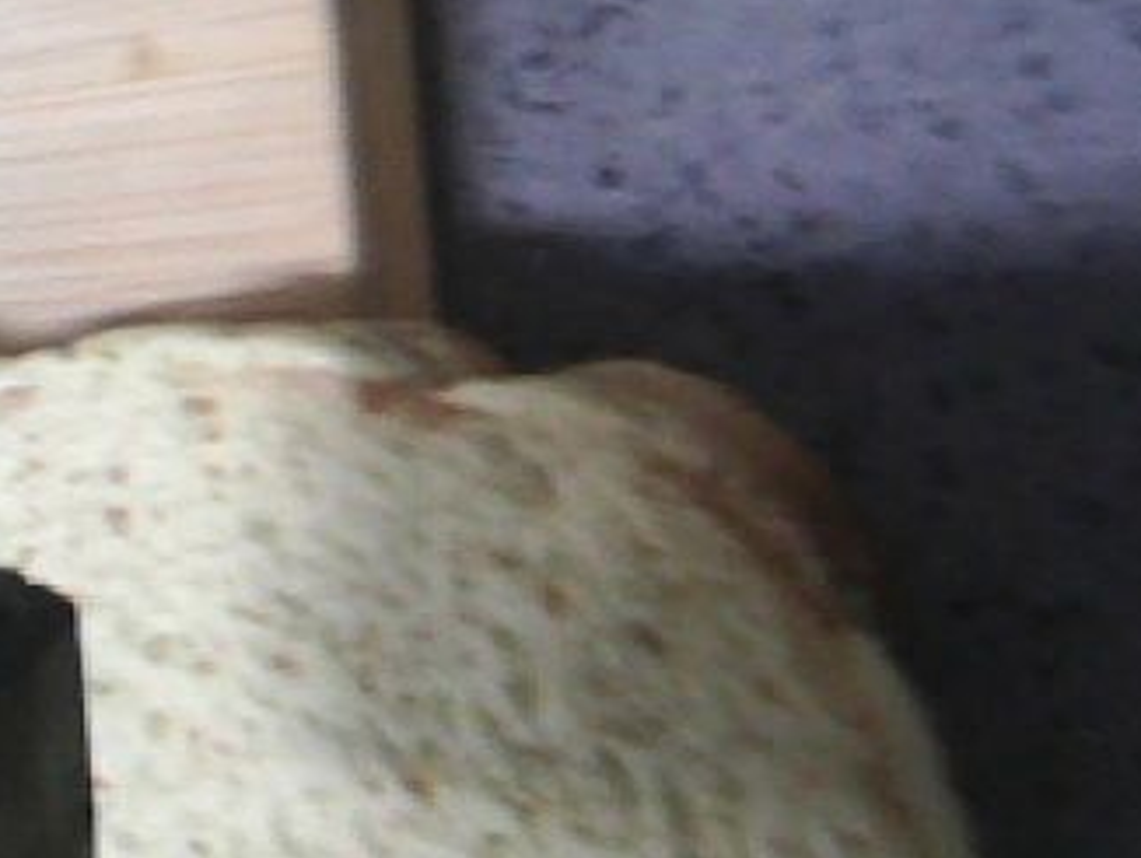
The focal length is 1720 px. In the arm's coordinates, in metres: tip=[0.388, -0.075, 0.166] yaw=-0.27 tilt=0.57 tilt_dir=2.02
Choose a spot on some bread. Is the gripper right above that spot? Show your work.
Bread: at (516, 758)
Spot straight below the gripper: (754, 617)
Error right in the picture ≈ -0.021 m
Error up in the picture ≈ -0.013 m
Picture right, in the arm's axes = (cos(yaw), sin(yaw)) = (cos(-0.27), sin(-0.27)) = (0.964, -0.267)
Picture up, in the arm's axes = (-sin(yaw), cos(yaw)) = (0.267, 0.964)
Move = error right · picture right + error up · picture up = -0.021 · (0.964, -0.267) + (-0.013) · (0.267, 0.964) = (-0.024, -0.007) m
New position = tip + move = (0.388, -0.075) + (-0.024, -0.007) = (0.364, -0.082) m
Length of the move = √((-0.024)² + (-0.007)²) = 0.025 m
Lined up (within 0.02 m)? 0.025 ≥ 0.02, so no
